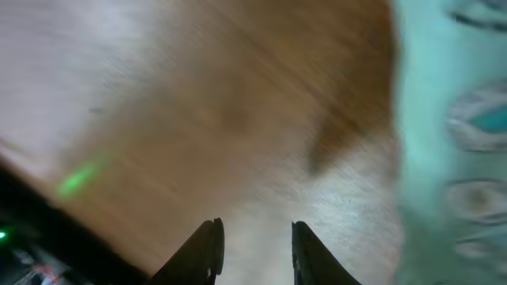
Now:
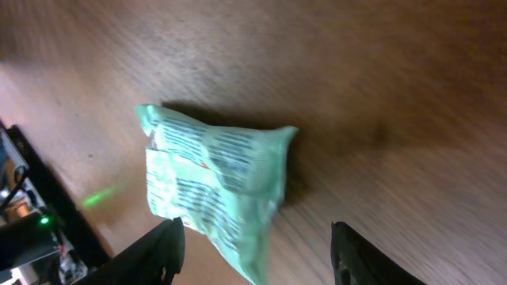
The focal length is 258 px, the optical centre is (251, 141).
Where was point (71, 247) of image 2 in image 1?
[63, 266]
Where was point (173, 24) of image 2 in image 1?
out of view
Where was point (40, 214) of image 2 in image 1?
out of view
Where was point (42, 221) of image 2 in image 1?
out of view
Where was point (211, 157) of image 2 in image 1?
out of view
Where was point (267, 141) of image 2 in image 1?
out of view
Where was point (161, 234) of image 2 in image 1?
on the gripper
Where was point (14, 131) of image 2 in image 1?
out of view
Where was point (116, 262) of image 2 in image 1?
on the gripper
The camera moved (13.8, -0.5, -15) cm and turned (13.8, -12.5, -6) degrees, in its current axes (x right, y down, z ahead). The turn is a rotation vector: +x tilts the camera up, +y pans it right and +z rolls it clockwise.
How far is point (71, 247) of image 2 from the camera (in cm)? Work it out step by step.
Match in image 1: (63, 266)
Lens distortion: small
Without the rotation = (63, 266) rotated by (-13.8, 12.5, 6) degrees = (105, 311)
Disparity in y = 311 - 247 = 64 px
Pixels from centre = 311 - 141 = 170 px
Depth = (focal length · move down - pixels from centre · move ahead) / disparity = (258 · (-0.5) - 170 · (-15)) / 64 = (-129 - (-2550)) / 64 = 2421 / 64 = 37.8 cm
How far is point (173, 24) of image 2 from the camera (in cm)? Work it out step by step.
Match in image 1: out of view, so can't triangulate
Depth ≈ 15.4 cm
